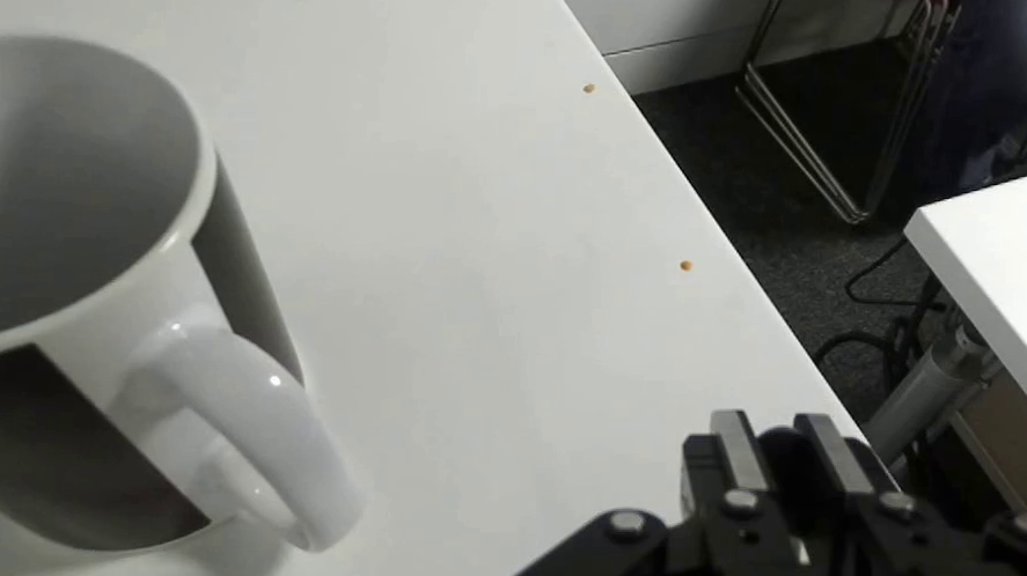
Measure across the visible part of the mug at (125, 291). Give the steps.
True span ≈ 12.1 cm
Endpoints: (125, 56), (125, 549)
Apparent span = 549 - 56 = 493 px
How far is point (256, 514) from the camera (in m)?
0.198
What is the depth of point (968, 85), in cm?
123.5
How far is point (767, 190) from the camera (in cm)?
157.6
